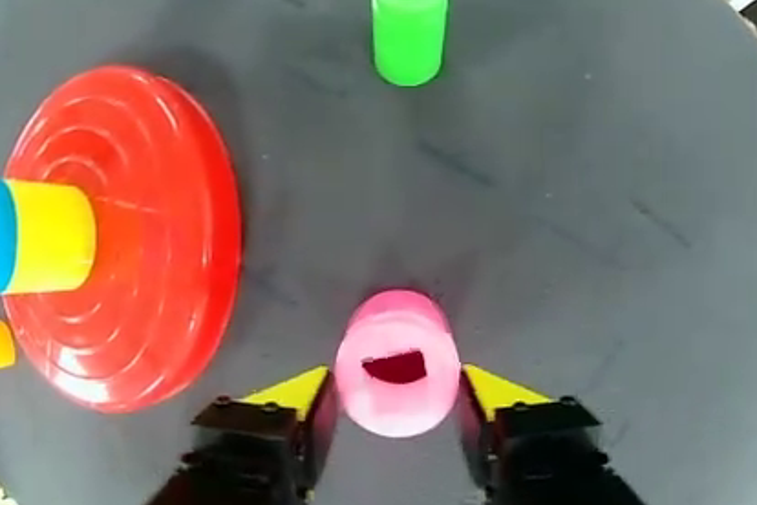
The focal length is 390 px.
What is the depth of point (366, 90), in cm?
15.2
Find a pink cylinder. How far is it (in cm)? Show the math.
Pixel: (397, 363)
Endpoints: (335, 363), (459, 363)
Size in pixels = 459 - 335 = 124 px
Physical size ≈ 3.4 cm
Distance from the camera = focal length * physical size / size in pixels = 390 * 3.4 / 124 = 10.7 cm
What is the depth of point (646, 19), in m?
0.154
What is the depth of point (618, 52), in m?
0.154
